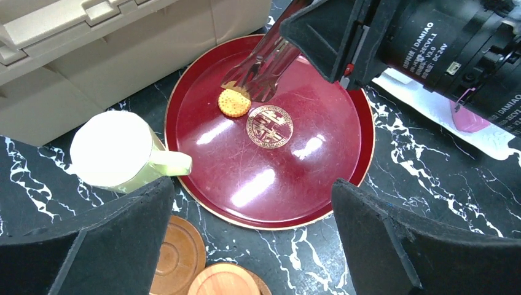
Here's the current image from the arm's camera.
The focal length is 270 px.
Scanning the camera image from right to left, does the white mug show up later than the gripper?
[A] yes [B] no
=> A
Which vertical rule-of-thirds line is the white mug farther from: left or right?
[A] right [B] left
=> A
